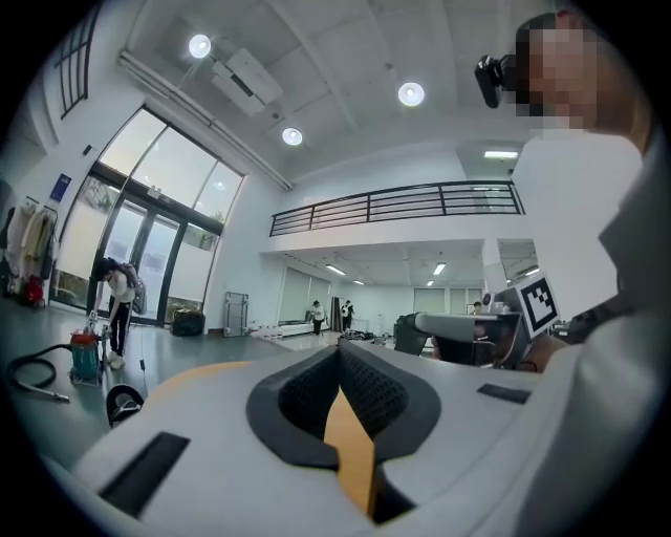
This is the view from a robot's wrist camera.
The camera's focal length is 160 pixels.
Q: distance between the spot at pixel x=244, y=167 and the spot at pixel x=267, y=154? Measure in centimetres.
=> About 86.8 cm, straight-line.
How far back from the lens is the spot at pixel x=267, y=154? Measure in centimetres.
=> Looks like 387.9 cm.
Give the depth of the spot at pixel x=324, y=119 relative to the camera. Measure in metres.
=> I'd estimate 3.257 m.
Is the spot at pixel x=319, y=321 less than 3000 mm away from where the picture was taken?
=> nope
